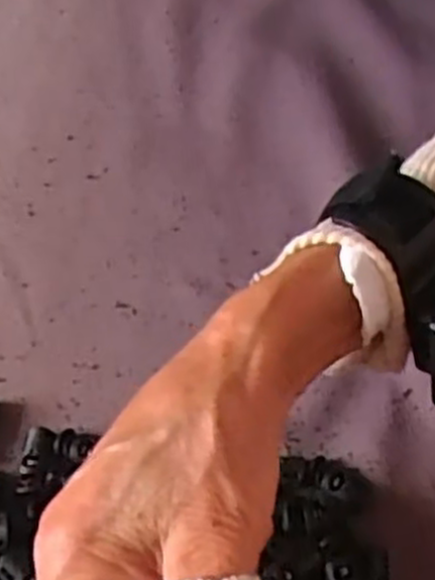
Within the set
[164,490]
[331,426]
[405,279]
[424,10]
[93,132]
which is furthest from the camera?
[424,10]

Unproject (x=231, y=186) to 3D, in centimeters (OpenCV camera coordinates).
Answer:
(0.8, -5.7, 42.2)

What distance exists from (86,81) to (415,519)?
11.70 inches

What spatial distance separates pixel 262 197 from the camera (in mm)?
416

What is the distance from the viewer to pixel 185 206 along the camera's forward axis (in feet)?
1.370

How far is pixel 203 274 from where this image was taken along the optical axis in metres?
0.398

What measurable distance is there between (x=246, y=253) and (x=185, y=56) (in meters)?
0.143

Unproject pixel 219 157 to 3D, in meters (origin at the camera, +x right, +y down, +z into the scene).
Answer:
(0.001, -0.074, 0.432)

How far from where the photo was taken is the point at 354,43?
467 millimetres

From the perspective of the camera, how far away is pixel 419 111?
442mm

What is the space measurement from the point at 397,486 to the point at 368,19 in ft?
0.944

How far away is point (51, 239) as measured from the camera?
0.411m

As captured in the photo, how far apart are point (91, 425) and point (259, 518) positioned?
0.510 ft

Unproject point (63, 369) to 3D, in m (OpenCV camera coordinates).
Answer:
(-0.071, 0.035, 0.378)

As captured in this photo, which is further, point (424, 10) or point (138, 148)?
point (424, 10)

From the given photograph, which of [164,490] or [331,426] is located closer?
[164,490]

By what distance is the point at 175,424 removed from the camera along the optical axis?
0.234 meters

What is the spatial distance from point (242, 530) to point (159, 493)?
24 mm

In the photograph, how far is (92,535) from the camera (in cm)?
22.6

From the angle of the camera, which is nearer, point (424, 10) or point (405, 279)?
point (405, 279)

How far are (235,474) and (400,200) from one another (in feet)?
0.375

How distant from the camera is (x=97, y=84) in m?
0.460

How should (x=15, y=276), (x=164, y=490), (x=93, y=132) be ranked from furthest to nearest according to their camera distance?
(x=93, y=132)
(x=15, y=276)
(x=164, y=490)
